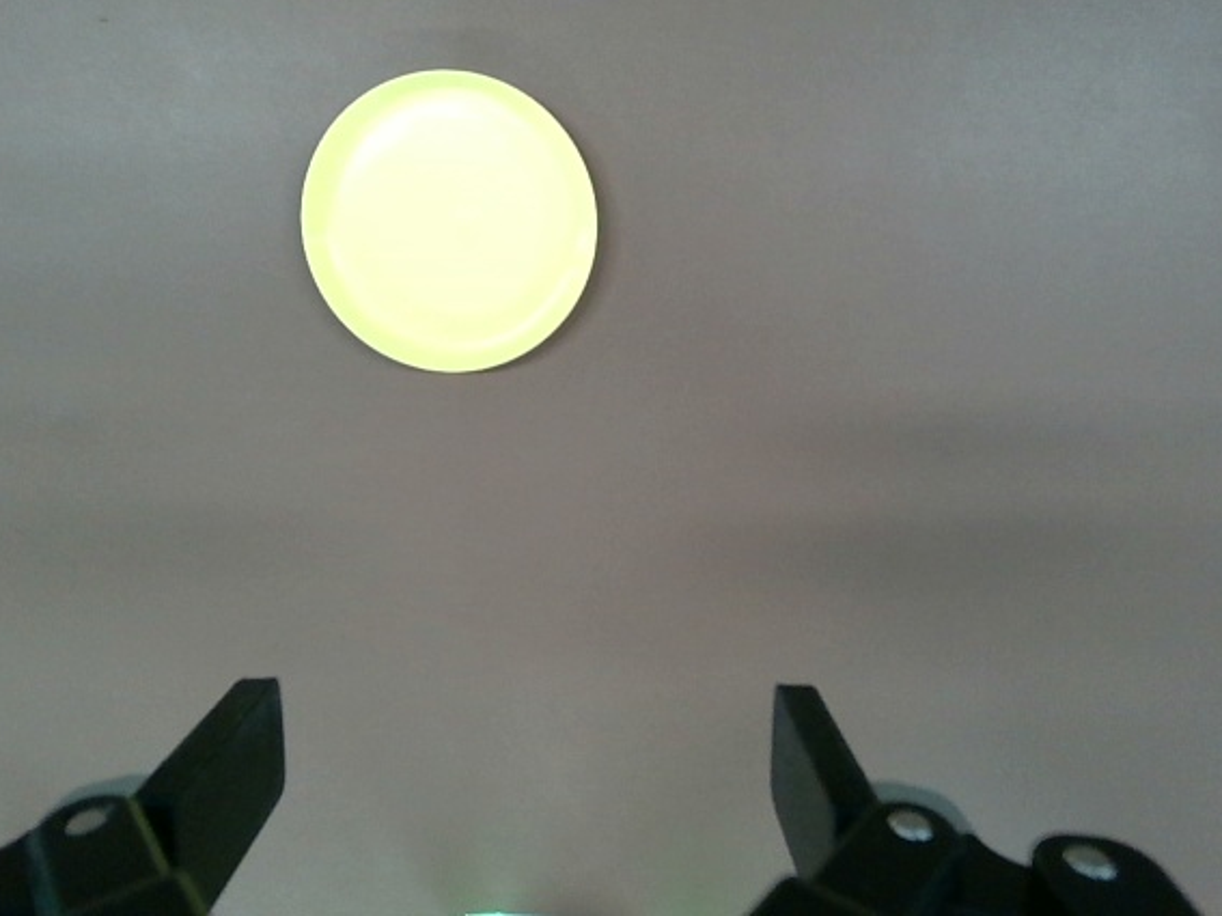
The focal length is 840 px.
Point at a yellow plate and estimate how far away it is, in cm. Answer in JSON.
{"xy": [449, 203], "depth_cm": 52.8}
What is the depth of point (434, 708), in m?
0.610
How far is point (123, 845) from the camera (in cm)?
10.2
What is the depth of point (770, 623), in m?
0.591
